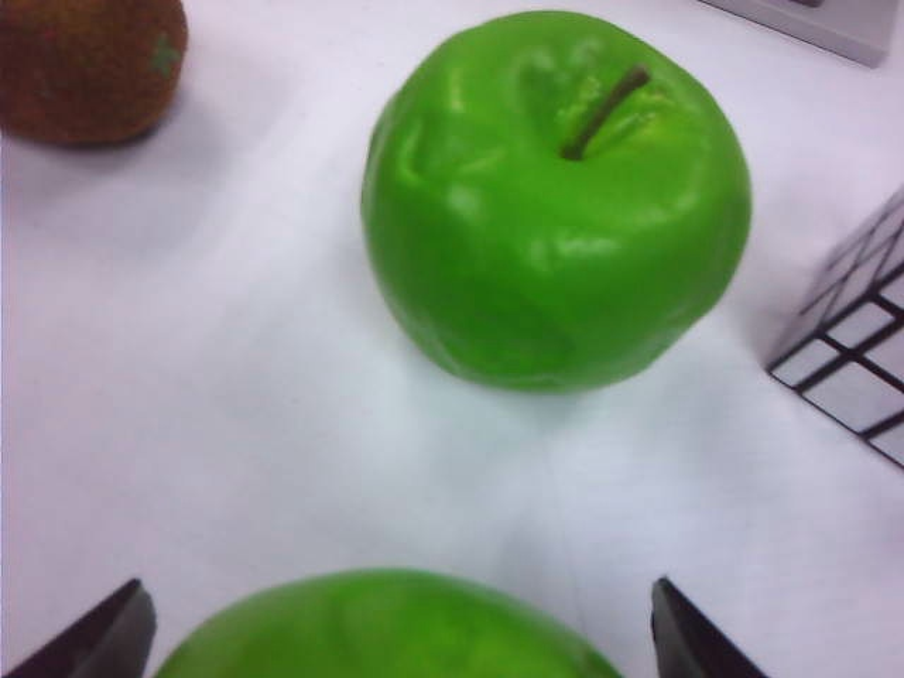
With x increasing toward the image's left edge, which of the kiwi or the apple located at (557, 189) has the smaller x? The apple
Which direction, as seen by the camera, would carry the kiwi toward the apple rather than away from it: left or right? Right
